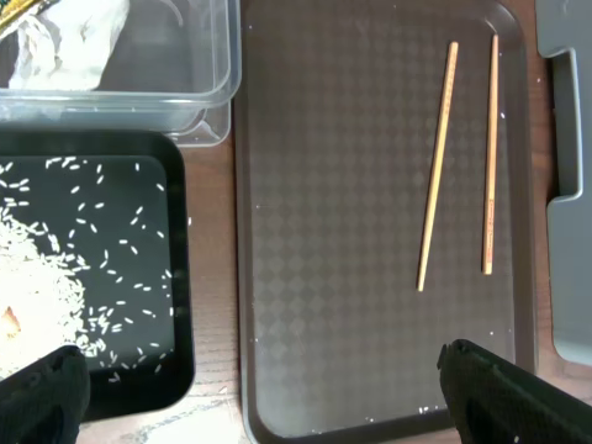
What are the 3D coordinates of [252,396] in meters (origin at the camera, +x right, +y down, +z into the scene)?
(-0.035, 0.140, 0.318)

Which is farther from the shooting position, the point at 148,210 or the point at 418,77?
the point at 418,77

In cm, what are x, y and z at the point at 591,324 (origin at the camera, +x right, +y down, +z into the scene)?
(28.4, 10.0, 41.0)

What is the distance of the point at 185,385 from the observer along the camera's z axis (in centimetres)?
27.3

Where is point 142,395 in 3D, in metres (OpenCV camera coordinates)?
(-0.111, 0.125, 0.279)

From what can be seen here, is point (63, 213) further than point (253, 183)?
No

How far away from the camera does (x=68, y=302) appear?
10.65 inches

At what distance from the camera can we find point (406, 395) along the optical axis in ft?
1.22

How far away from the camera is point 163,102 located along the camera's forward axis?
0.21 meters

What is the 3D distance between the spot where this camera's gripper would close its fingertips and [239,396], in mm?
248

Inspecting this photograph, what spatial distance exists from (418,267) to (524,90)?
22.0 centimetres

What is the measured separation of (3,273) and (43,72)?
0.14m

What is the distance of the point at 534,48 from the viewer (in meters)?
0.44

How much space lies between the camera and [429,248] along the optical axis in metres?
0.39

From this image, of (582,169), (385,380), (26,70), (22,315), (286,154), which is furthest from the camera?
(582,169)

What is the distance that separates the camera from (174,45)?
30.2 centimetres

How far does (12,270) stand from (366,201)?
0.28 m

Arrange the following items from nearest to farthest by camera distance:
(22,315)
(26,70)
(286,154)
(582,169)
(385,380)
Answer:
(26,70) → (22,315) → (286,154) → (385,380) → (582,169)

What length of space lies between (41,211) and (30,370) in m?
0.23

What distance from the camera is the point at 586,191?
1.338 feet

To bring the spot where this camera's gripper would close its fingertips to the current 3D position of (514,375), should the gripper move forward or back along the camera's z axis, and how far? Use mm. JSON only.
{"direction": "back", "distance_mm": 20}

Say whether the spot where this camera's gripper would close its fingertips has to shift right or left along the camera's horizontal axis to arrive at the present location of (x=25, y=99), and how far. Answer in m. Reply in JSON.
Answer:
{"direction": "left", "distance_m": 0.122}

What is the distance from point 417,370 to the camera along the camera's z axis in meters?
0.38

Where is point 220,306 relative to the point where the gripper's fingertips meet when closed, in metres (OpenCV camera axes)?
(-0.051, 0.033, 0.217)

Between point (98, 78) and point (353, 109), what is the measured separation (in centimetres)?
20.9

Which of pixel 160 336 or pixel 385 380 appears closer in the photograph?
pixel 160 336

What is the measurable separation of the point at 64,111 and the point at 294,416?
28.4 cm
